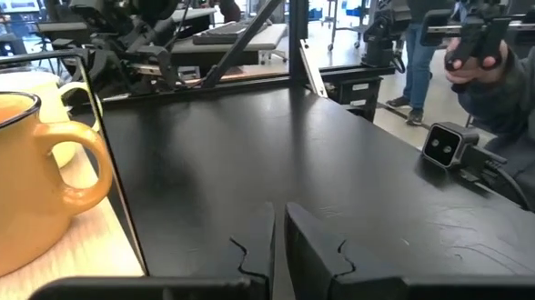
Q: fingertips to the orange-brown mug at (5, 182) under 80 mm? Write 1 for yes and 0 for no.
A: 0
